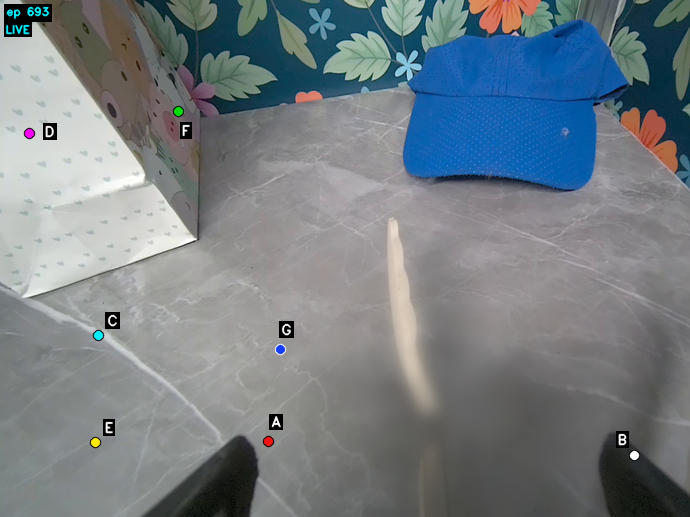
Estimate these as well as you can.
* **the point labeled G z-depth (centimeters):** 21.4
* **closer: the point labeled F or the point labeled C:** point labeled C
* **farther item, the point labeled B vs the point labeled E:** point labeled E
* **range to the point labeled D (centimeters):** 22.3
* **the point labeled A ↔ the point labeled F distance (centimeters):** 29.2
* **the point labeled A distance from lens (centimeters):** 18.3
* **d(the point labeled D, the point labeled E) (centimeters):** 15.3
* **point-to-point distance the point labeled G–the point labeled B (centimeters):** 17.7
